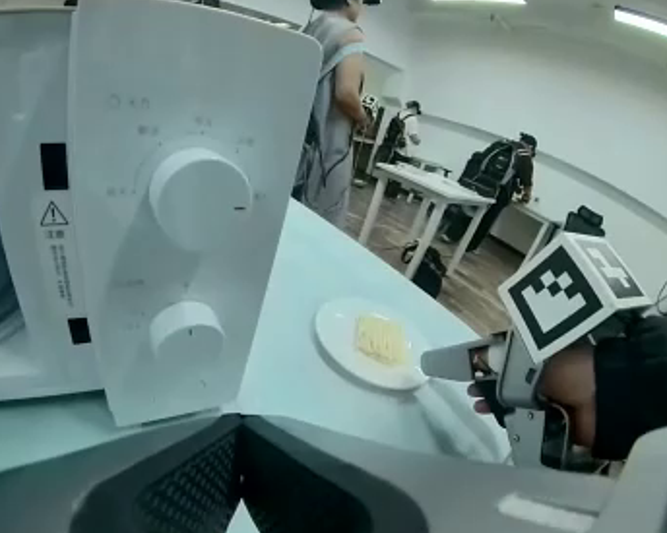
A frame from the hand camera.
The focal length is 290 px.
the spot at (x=146, y=388) compared to the spot at (x=301, y=6), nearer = spot at (x=146, y=388)
camera depth of the spot at (x=119, y=84) (inches) = 2.9
the spot at (x=0, y=402)/the spot at (x=136, y=43) closer to camera = spot at (x=136, y=43)
3D distance between the spot at (x=179, y=411) and the spot at (x=119, y=84) (inches) = 8.4
sensor-to-spot at (x=179, y=411) distance (inches) = 7.2
Distance (the spot at (x=241, y=123), the spot at (x=136, y=43)) (inches) = 2.0
